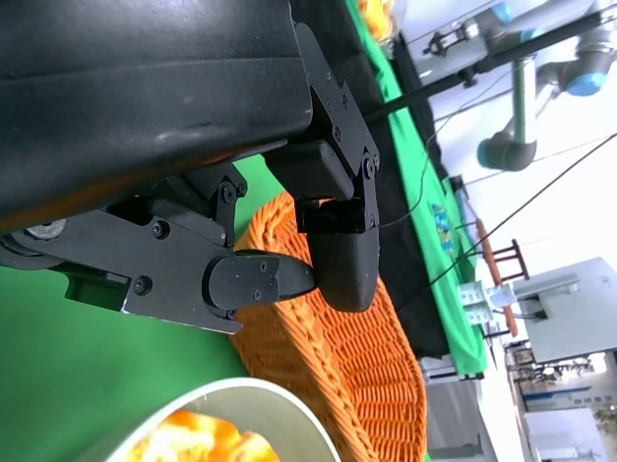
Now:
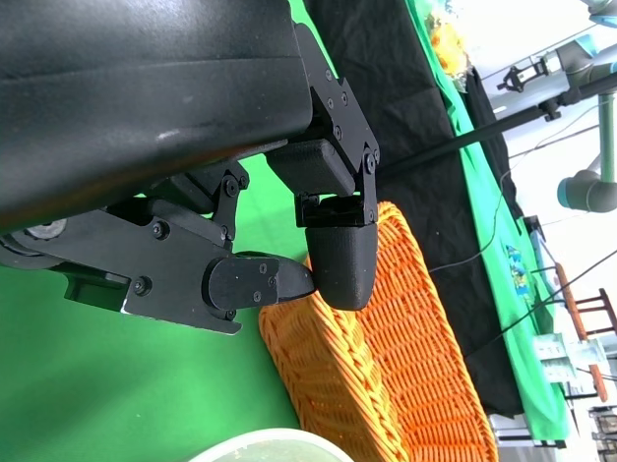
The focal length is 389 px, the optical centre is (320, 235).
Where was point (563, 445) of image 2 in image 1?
[482, 376]
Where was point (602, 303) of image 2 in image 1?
[514, 252]
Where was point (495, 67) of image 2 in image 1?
[420, 31]
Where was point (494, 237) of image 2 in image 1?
[421, 197]
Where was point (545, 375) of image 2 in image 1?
[467, 319]
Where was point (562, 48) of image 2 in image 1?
[480, 15]
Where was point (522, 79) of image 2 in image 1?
[444, 44]
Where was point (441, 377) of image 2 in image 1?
[375, 327]
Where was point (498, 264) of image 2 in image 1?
[425, 223]
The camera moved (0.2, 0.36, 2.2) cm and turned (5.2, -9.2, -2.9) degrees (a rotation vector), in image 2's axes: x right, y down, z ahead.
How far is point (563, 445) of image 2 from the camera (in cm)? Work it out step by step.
In image 1: (482, 376)
Lens distortion: small
Without the rotation = (482, 376) rotated by (-5.2, 9.2, 2.9) degrees = (561, 443)
Parallax in x = 561 − 563 = -2 px, too small to triangulate
Depth ≈ 80.3 cm
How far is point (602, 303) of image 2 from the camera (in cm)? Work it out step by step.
In image 1: (514, 252)
Lens distortion: small
Without the rotation = (514, 252) rotated by (-5.2, 9.2, 2.9) degrees = (600, 304)
Parallax in x = 600 − 602 = -2 px, too small to triangulate
Depth ≈ 98.3 cm
